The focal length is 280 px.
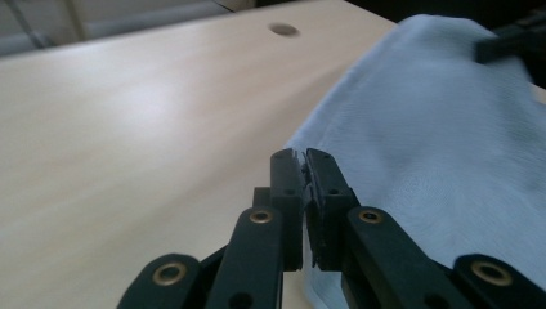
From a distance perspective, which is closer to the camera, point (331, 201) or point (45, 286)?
point (331, 201)

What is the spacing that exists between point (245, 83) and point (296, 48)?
0.434 feet

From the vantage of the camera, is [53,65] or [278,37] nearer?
[53,65]

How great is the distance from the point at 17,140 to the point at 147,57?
172 millimetres

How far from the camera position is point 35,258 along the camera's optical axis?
17.7 cm

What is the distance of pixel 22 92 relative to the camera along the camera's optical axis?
27.8cm

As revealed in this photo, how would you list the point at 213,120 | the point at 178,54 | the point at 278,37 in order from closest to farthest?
the point at 213,120, the point at 178,54, the point at 278,37

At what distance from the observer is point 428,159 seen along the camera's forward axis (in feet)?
0.84

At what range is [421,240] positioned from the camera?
8.46 inches

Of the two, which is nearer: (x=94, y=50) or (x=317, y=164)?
(x=317, y=164)

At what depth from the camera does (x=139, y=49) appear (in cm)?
36.3

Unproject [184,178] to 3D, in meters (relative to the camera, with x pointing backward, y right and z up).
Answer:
(-0.236, -0.075, -0.020)

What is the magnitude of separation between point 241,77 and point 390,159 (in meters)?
0.20

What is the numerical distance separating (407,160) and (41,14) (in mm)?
1451

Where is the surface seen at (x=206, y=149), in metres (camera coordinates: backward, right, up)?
(-0.261, -0.062, 0.004)

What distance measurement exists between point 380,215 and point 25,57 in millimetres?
414

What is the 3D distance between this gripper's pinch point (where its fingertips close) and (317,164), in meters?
0.02

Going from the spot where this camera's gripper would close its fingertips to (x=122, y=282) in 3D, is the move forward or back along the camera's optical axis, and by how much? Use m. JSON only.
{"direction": "forward", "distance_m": 0.062}

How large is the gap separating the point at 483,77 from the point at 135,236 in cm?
34.4

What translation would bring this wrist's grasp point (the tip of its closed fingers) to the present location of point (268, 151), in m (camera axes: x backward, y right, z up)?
(-0.159, -0.014, 0.011)

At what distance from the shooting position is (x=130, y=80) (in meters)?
0.32

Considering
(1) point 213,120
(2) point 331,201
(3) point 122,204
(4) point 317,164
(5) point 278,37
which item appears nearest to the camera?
(2) point 331,201

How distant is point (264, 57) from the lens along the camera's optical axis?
0.40 meters

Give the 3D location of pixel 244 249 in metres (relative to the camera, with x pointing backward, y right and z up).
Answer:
(-0.061, -0.006, -0.021)

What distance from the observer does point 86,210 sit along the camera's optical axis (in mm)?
204

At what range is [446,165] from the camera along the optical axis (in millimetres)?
255

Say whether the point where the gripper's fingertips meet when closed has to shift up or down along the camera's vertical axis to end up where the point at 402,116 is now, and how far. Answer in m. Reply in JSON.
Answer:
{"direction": "up", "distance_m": 0.042}
